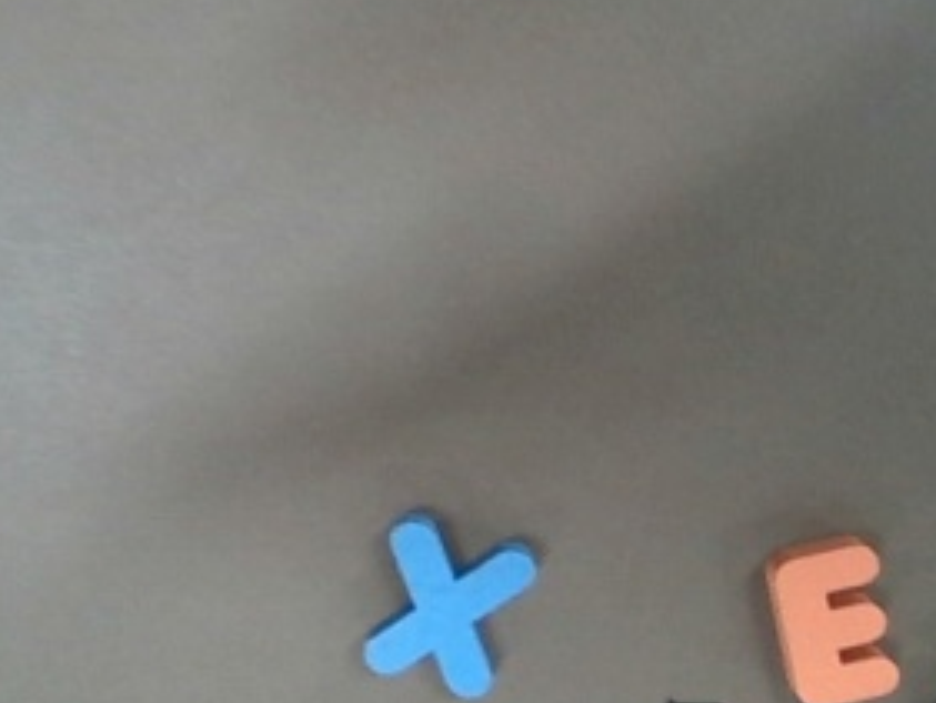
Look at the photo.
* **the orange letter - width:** 21 millimeters
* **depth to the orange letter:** 255 millimeters
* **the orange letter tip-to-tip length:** 33 millimeters
